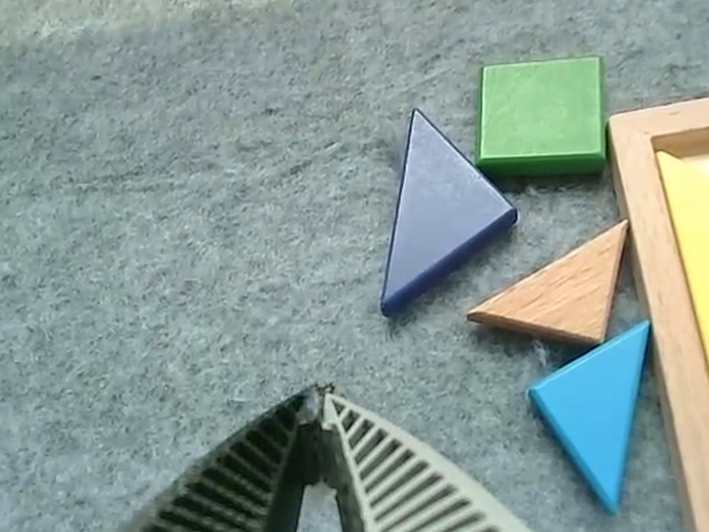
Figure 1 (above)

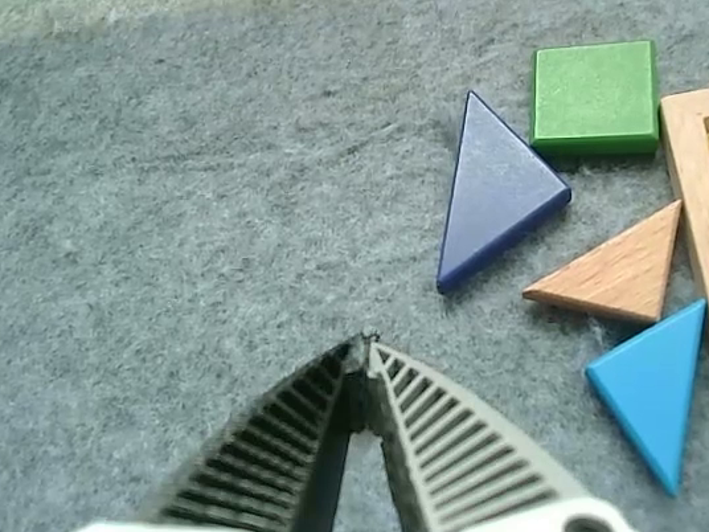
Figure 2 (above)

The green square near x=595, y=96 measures 1.4in across.
